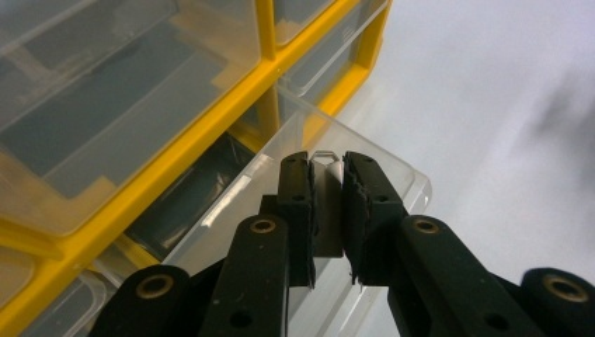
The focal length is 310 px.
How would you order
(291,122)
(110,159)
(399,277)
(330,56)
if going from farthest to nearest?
1. (330,56)
2. (291,122)
3. (110,159)
4. (399,277)

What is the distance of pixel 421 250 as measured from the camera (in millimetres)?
63

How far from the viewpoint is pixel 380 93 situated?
29.9 centimetres

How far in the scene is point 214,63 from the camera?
12.3 centimetres

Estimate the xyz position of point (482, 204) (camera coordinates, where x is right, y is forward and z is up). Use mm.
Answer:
(152, 249, -29)

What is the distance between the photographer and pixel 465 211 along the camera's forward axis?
0.808 feet

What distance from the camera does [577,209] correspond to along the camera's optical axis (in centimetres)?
24.9

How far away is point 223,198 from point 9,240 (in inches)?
2.89

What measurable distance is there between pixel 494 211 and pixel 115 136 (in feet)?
0.881

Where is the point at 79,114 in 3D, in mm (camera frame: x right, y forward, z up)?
(-65, 91, 16)

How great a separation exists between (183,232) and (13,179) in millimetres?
155

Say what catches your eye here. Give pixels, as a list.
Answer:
- clear drawer (351, 145)

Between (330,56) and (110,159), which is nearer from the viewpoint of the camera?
(110,159)

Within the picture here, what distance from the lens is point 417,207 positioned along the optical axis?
0.461 feet

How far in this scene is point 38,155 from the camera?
0.285 ft

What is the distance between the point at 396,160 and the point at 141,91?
112mm

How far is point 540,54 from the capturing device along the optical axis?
330 mm

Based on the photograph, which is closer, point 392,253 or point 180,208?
point 392,253
